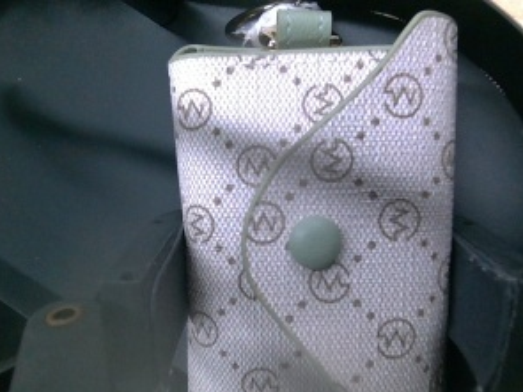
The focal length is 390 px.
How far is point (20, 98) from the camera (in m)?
0.177
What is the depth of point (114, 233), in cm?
15.2
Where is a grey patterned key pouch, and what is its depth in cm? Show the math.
Position in the image: (316, 240)
Opposite edges: (185, 219), (451, 219)
Size in pixels = 451 - 185 = 266 px
Physical size ≈ 5.4 cm
Depth = focal length · physical size / size in pixels = 390 · 5.4 / 266 = 7.9 cm
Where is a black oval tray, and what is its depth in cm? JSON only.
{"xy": [15, 160], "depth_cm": 17.8}
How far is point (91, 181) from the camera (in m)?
0.158
